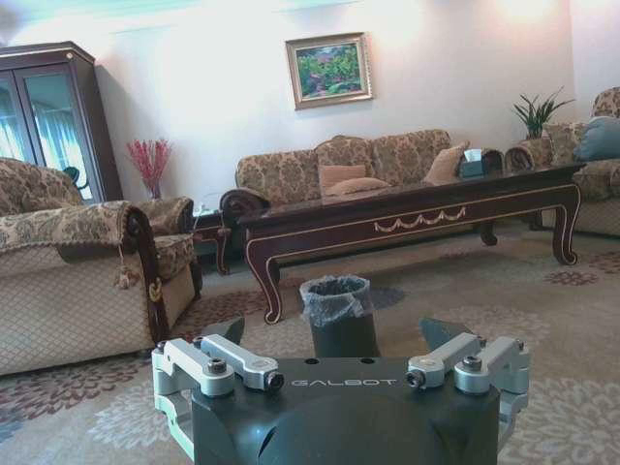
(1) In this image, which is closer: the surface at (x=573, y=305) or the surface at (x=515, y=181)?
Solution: The surface at (x=573, y=305)
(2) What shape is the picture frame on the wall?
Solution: The picture frame is rectangular.
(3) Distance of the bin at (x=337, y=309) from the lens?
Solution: 1.20 meters
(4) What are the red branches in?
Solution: A vase
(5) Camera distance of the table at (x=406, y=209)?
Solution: 1.82 meters
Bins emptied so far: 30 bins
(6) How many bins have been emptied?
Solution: 30 bins
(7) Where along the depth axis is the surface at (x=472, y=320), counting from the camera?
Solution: 1.49 meters
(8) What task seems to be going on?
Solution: The robot seems to be approaching or handling a lined trash bin in a living room.
